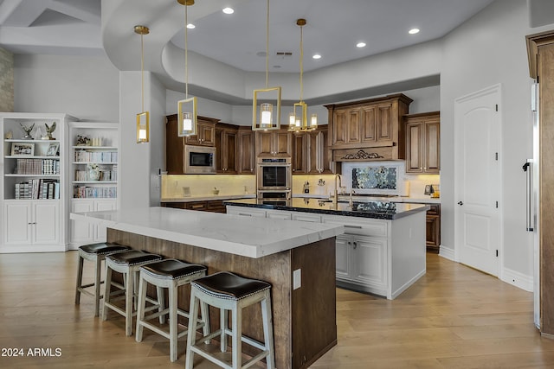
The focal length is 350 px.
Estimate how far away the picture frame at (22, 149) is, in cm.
597.3
